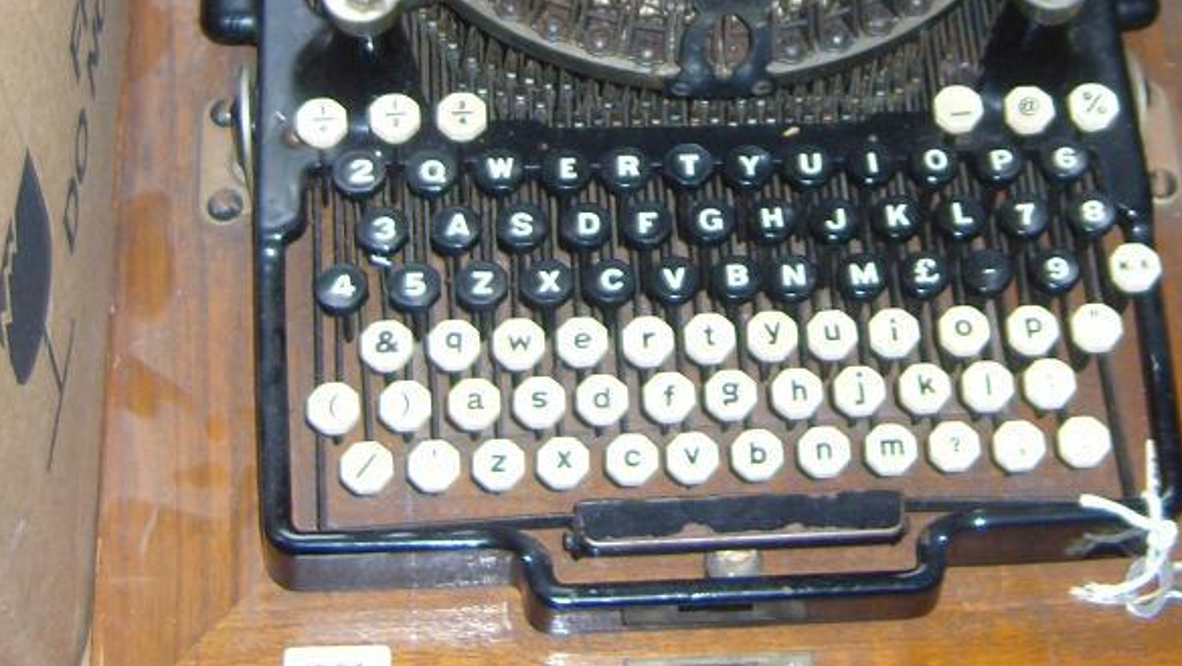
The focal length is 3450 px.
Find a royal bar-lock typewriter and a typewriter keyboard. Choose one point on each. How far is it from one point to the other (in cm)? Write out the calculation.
Royal bar-lock typewriter: pixel (685, 67), depth ≈ 99.7 cm
Typewriter keyboard: pixel (713, 314), depth ≈ 102.7 cm
Gap across the image ≈ 7.5 cm
Depth gap = 102.7 − 99.7 = 3.0 cm
Distance = √(gap across the image² + depth gap²) = √(7.5² + 3.0²) = 8.1 cm
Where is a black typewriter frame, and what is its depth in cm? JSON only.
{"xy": [753, 515], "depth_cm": 99.6}
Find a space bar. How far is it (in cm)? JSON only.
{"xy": [731, 521], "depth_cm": 99.5}
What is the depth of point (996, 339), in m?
1.04
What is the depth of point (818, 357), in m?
1.02
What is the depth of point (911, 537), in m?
1.03
